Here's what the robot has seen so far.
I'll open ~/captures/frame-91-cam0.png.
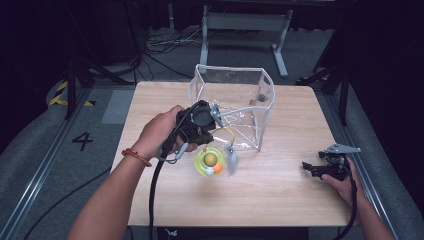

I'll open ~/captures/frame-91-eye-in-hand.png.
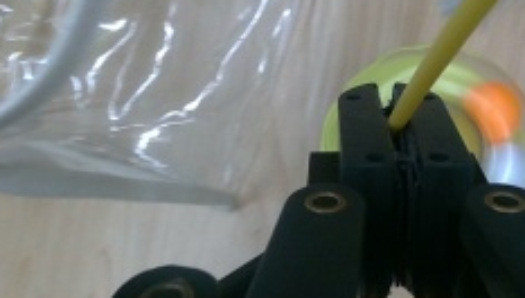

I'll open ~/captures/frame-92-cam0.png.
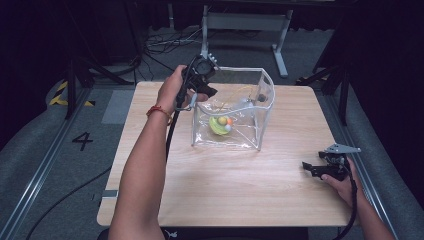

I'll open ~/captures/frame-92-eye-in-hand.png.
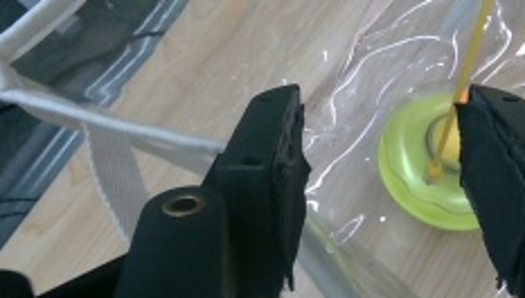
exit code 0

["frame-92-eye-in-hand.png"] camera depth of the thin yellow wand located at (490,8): 31.9 cm
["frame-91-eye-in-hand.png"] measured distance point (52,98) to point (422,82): 35.0 cm
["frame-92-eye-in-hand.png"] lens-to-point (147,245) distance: 7.0 cm
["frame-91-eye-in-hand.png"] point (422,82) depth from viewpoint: 9.4 cm
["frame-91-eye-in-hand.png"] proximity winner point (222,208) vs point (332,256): point (332,256)
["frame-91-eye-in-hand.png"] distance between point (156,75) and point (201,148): 6.3 cm
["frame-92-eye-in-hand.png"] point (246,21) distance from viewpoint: 39.6 cm
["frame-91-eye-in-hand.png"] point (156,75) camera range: 36.3 cm
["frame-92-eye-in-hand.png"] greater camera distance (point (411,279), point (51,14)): point (411,279)
